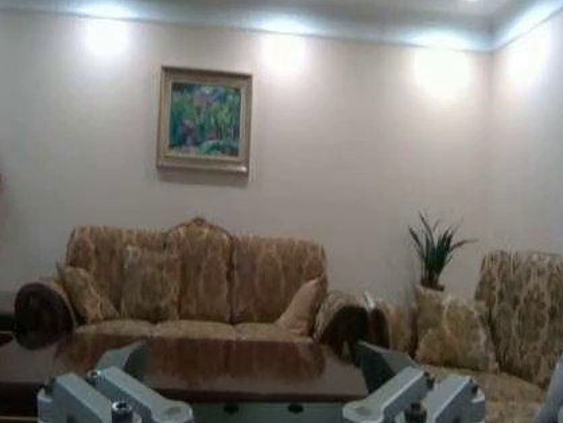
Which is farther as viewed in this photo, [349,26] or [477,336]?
[349,26]

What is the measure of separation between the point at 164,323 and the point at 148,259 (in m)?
0.387

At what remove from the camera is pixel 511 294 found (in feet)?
8.310

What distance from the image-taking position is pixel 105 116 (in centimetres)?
348.4

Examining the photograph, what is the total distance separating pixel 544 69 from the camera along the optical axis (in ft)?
11.347

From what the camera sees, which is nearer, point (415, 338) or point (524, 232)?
point (415, 338)

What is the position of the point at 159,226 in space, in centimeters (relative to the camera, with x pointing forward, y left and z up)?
(353.8, 101.2, -9.4)

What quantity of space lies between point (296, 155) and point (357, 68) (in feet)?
2.575

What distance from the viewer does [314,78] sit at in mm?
3806

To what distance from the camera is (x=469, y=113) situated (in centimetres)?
401.8

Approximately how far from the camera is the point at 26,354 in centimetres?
181.1

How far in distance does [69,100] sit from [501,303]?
3.276 metres

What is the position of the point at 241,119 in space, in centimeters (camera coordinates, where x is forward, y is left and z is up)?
(367.8, 33.9, 58.9)

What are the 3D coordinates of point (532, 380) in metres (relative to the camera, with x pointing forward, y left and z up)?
(2.266, -1.212, -0.617)

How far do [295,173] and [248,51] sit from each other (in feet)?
2.870

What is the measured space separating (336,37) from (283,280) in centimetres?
167.1

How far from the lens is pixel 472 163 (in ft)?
13.146

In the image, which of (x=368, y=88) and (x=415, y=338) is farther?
(x=368, y=88)

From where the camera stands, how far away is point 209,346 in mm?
2265

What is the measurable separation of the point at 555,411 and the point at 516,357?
756 millimetres

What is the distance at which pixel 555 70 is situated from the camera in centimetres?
335.6
